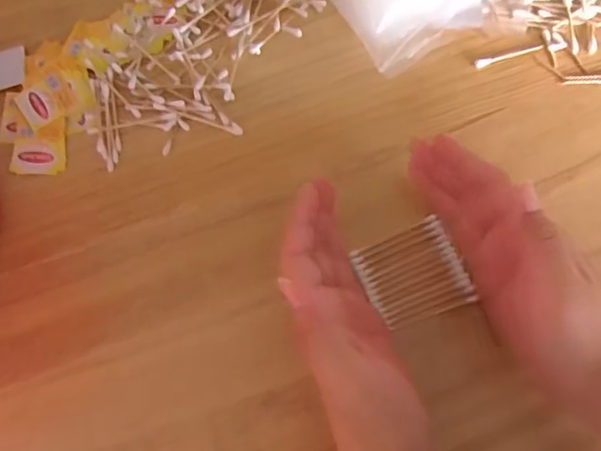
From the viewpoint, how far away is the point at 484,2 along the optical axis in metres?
0.442

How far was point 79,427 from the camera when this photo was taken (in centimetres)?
36.0

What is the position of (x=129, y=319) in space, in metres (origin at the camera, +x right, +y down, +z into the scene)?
(-0.122, 0.066, 0.372)

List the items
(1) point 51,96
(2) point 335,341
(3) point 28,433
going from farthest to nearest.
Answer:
(1) point 51,96 > (3) point 28,433 > (2) point 335,341

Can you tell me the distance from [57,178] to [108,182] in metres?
0.041

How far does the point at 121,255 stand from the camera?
38.3 centimetres

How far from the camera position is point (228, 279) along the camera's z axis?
37.9 cm

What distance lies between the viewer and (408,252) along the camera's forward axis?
1.293 ft

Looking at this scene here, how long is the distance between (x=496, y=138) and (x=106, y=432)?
34.7 centimetres

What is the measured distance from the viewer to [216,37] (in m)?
0.427

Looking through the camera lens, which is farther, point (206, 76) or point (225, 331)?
point (206, 76)

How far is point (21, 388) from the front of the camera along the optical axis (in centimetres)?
36.1

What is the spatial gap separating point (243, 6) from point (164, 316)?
251mm

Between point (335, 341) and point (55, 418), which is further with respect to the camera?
point (55, 418)

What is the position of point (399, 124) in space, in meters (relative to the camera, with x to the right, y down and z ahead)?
(0.072, -0.077, 0.422)

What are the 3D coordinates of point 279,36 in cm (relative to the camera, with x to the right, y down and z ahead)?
(-1.9, -15.0, 42.5)

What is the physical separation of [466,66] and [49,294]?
0.357 m

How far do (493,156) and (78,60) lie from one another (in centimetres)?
32.9

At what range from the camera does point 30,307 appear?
1.214ft

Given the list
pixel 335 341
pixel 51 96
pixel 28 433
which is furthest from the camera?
pixel 51 96

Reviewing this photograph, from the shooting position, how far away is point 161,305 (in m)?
0.374

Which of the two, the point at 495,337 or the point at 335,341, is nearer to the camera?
the point at 335,341

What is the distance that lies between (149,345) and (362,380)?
0.536 feet
